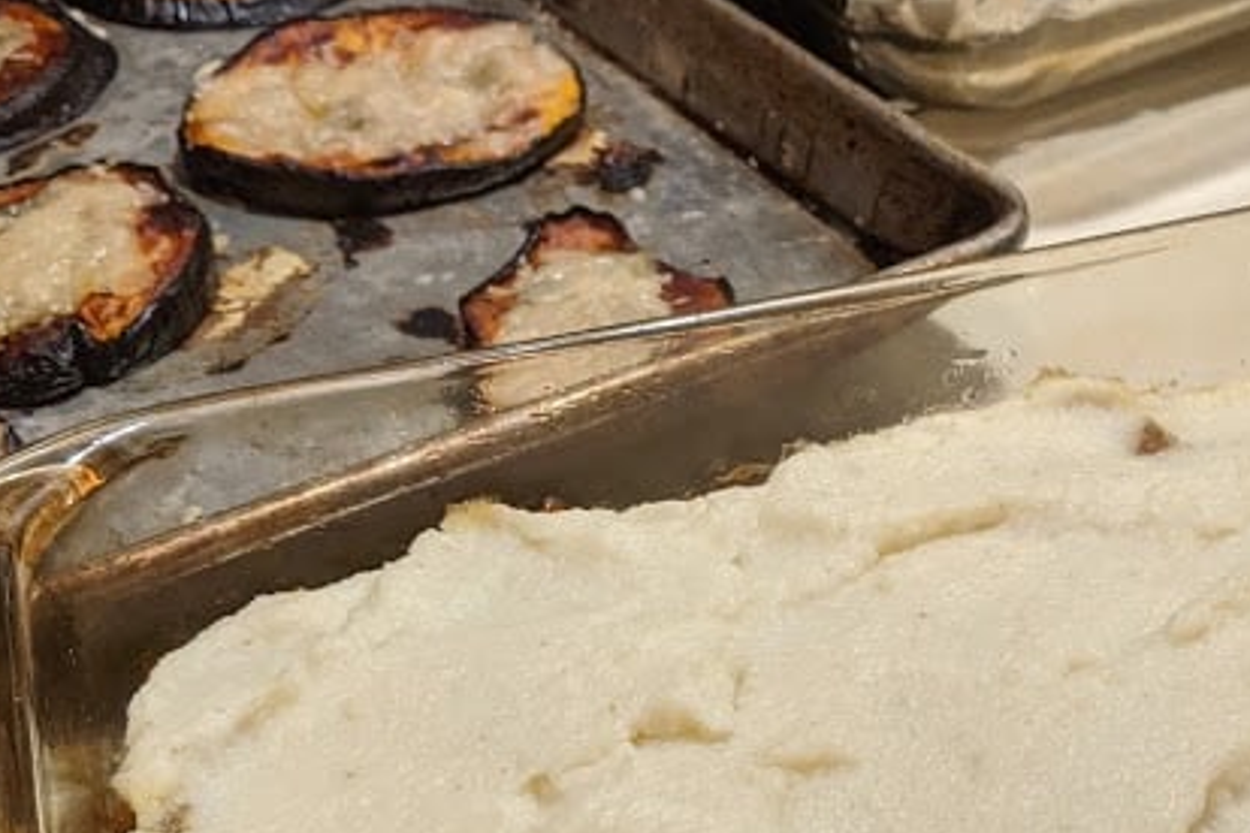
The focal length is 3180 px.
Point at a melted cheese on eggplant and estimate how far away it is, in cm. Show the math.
Pixel: (391, 95)
Edge pixels: (215, 119), (572, 73)
Span in the image = √((572 - 215)² + (119 - 73)²) = 360 px
True span ≈ 8.6 cm
Depth = focal length × true span / span in the image = 3180 × 8.6 / 360 = 76.0 cm
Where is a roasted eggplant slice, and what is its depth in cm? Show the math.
Pixel: (378, 110)
Edge pixels: (182, 137), (581, 86)
Span in the image = √((581 - 182)² + (137 - 86)²) = 402 px
True span ≈ 9.6 cm
Depth = focal length × true span / span in the image = 3180 × 9.6 / 402 = 75.9 cm
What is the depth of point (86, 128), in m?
0.771
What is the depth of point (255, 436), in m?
0.527
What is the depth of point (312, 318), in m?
0.713
